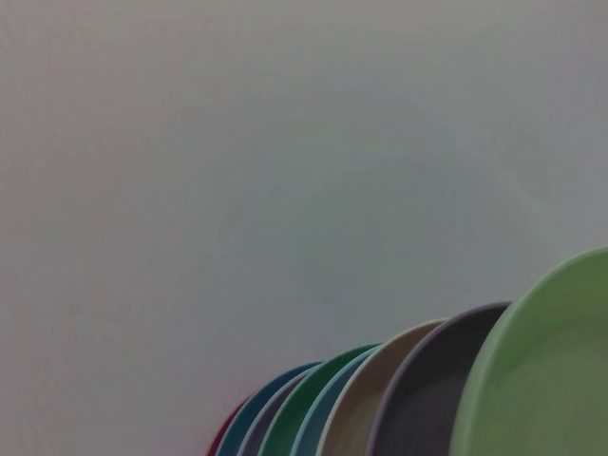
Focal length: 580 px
From the look of it, point (241, 175) is forty-six centimetres from the camera.
Seen from the camera, point (378, 205) lies at a depth of forty-nine centimetres.
Point (203, 136) lies at roughly forty-five centimetres from the camera.
Depth-wise, of point (470, 48) and point (289, 367), the nearer is point (289, 367).
Point (391, 62) lies at roughly fifty-two centimetres from the camera.
